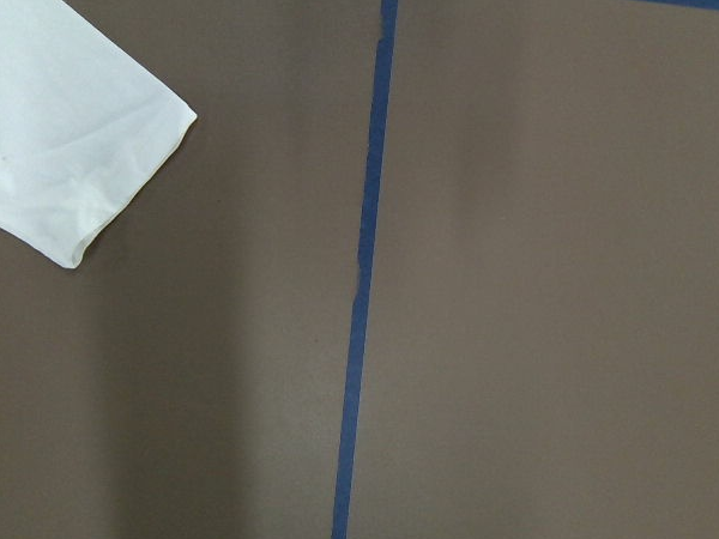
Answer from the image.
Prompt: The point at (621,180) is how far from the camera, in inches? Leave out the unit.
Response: 13.8

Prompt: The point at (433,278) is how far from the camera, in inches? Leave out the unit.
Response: 13.8

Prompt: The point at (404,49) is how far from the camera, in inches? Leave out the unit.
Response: 13.2

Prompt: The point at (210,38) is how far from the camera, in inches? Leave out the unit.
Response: 12.9

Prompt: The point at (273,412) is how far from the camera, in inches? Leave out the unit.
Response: 14.0

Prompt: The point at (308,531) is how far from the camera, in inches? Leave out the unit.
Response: 14.4

